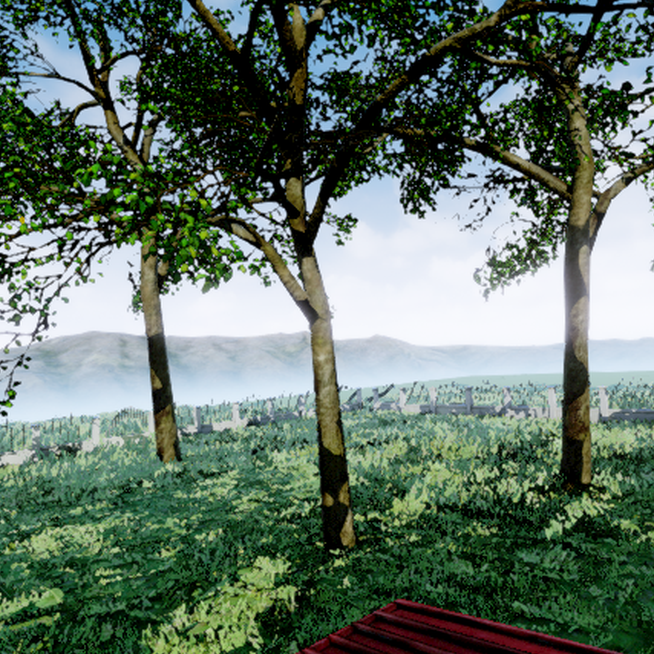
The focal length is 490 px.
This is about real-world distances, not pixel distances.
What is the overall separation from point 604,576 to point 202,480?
1630 centimetres

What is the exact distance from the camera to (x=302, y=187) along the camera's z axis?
13.9 meters

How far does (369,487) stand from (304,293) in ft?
27.8

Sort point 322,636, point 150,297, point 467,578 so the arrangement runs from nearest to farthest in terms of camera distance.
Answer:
point 322,636 → point 467,578 → point 150,297

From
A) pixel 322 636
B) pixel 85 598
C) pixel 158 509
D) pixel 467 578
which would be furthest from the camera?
pixel 158 509

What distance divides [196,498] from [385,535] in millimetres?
8537

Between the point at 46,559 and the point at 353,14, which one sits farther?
the point at 46,559

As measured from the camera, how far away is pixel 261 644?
835cm

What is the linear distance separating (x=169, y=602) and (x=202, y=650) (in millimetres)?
2401

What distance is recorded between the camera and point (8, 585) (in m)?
11.9

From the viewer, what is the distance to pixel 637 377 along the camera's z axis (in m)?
68.2

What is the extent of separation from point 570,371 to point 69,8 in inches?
1093

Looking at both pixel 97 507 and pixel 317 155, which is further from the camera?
pixel 97 507

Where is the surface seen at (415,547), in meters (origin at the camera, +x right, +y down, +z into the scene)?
(2.22, 5.43, 11.91)

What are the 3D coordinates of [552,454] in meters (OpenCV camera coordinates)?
(9.28, 5.22, 19.49)

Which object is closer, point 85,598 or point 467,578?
point 467,578

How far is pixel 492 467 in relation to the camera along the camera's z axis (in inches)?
745

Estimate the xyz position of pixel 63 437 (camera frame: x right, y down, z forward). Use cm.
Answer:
(-1950, 825, 3795)

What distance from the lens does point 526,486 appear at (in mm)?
14778

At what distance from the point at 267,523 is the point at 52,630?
21.1 ft

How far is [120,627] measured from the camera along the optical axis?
941cm

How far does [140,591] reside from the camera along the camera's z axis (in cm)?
1061

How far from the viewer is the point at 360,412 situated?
41917mm
